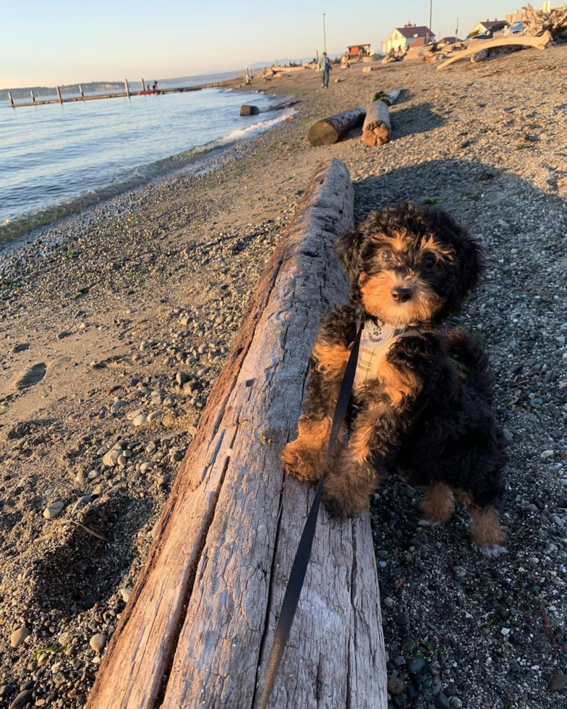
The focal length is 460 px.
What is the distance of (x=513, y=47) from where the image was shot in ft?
98.9

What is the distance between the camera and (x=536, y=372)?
17.8ft

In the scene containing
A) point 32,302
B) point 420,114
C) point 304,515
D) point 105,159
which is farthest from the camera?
point 105,159

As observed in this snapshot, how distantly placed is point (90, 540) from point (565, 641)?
3.74m

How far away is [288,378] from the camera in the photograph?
14.1ft

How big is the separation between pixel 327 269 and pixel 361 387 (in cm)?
362

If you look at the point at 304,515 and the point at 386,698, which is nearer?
the point at 386,698

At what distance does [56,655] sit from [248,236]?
8.96 m

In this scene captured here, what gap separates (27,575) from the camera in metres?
3.70

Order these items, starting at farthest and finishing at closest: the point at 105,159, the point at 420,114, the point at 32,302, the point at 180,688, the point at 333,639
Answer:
the point at 105,159
the point at 420,114
the point at 32,302
the point at 333,639
the point at 180,688

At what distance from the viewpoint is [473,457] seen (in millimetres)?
3410

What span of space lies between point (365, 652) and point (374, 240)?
8.59 ft

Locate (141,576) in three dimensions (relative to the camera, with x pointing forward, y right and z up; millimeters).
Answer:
(2930, -908, -1416)

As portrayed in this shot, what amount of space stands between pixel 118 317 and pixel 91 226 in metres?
7.85

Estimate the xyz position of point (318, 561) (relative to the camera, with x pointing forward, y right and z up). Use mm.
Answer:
(2887, 221, -1300)

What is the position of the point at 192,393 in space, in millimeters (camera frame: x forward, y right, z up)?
(5910, -1170, -499)

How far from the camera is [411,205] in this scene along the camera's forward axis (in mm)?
3369

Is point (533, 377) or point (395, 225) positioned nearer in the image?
point (395, 225)

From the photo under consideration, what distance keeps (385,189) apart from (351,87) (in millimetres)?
35028

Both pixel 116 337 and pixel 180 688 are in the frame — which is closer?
pixel 180 688

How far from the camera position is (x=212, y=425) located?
4.00 meters

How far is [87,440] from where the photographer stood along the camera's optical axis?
537 cm

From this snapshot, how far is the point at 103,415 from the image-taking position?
5.77 m
